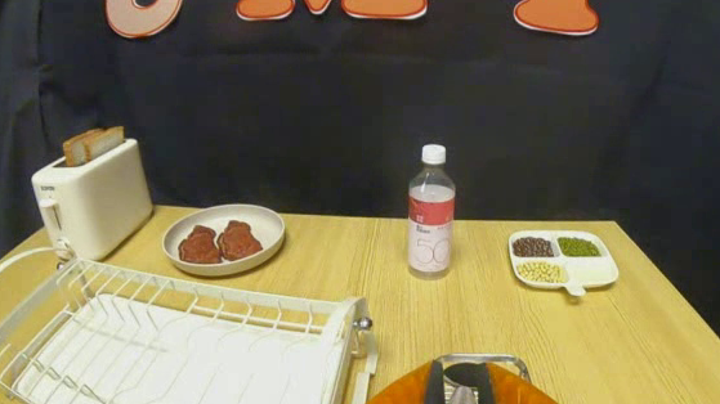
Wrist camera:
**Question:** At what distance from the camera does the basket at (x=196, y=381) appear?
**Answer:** The basket at (x=196, y=381) sits about 364mm away.

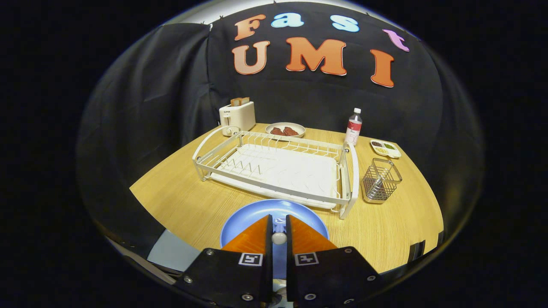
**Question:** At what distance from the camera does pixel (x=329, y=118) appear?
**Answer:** Pixel (x=329, y=118) sits about 763mm away.

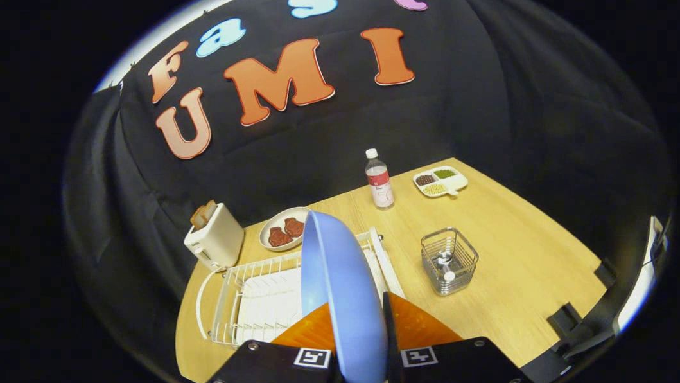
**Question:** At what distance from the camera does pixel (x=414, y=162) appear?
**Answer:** Pixel (x=414, y=162) sits about 803mm away.

